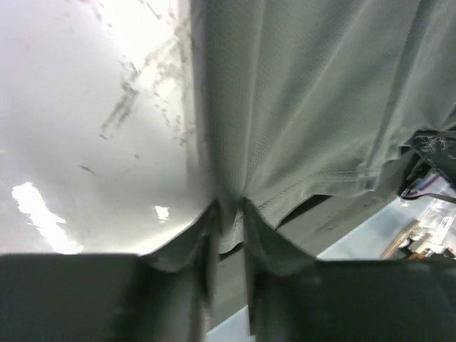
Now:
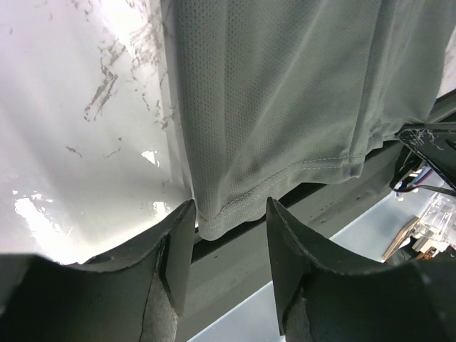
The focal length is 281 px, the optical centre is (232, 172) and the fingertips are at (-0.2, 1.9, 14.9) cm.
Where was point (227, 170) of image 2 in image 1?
[246, 185]
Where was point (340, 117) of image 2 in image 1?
[362, 131]
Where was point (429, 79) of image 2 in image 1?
[449, 88]
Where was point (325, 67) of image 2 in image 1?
[352, 79]
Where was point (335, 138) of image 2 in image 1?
[353, 152]
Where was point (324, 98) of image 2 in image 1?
[348, 112]
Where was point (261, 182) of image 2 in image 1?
[275, 196]
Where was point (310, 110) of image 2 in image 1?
[332, 124]
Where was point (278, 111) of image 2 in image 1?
[300, 126]
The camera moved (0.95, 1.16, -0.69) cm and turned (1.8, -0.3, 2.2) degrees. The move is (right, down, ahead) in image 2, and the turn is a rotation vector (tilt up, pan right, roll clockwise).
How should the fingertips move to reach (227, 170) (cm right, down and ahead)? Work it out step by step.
Same point in image 1: (246, 185)
Lens distortion: small
With the camera's turn undone = (246, 185) rotated by (-1.8, 0.3, -2.2) degrees = (248, 193)
Parallax in y = 193 − 170 = 23 px
Pixels from centre = 193 − 172 = 21 px
Depth = (focal length × move down − pixels from centre × move ahead) ÷ parallax = (281 × 1.16 − 21 × (-0.69)) ÷ 23 = (325.96 − (-14.49)) ÷ 23 = 340.45 ÷ 23 = 14.8 cm
Right of the camera = (x − centre x) × depth ÷ focal length = (227 − 232) × 14.8 ÷ 281 = -0.3 cm
Down from the camera = (y − centre y) × depth ÷ focal length = (170 − 172) × 14.8 ÷ 281 = -0.1 cm
From the fingertips = (right, down, depth) − fingertips = (-0.3, -0.1, 14.8) − (-0.2, 1.9, 14.9) = (-0.1, -2.0, -0.1) cm
Is that point where the fingertips would close? maybe
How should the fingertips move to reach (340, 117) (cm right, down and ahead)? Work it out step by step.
Same point in image 1: (362, 131)
Lens distortion: small
With the camera's turn undone = (362, 131) rotated by (-1.8, 0.3, -2.2) degrees = (362, 135)
Parallax in x = 362 − 340 = 22 px
Pixels from centre = 362 − 232 = 130 px
Depth = (focal length × move right − pixels from centre × move ahead) ÷ parallax = (281 × 0.95 − 130 × (-0.69)) ÷ 22 = (266.95 − (-89.7)) ÷ 22 = 356.65 ÷ 22 = 16.2 cm
Right of the camera = (x − centre x) × depth ÷ focal length = (340 − 232) × 16.2 ÷ 281 = 6.2 cm
Down from the camera = (y − centre y) × depth ÷ focal length = (117 − 172) × 16.2 ÷ 281 = -3.2 cm
From the fingertips = (right, down, depth) − fingertips = (6.2, -3.2, 16.2) − (-0.2, 1.9, 14.9) = (6.4, -5.1, 1.3) cm
Is that point where the fingertips would close? no
